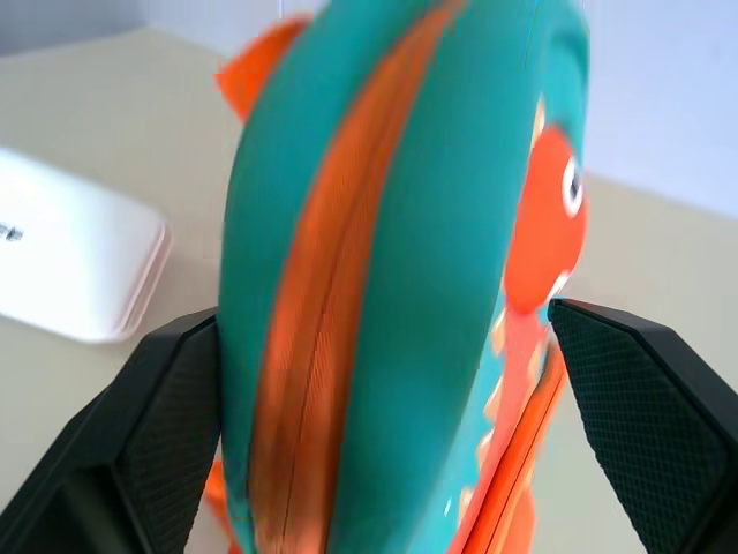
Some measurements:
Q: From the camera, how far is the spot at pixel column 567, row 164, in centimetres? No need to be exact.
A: About 12cm
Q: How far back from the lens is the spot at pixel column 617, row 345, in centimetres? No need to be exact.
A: About 8cm
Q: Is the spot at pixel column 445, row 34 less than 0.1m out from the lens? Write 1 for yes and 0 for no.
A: 1
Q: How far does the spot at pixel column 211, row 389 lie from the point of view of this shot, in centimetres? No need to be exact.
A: About 8cm
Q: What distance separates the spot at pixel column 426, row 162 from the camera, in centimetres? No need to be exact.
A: About 7cm
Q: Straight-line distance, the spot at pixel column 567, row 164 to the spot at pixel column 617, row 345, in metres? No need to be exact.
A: About 0.06m
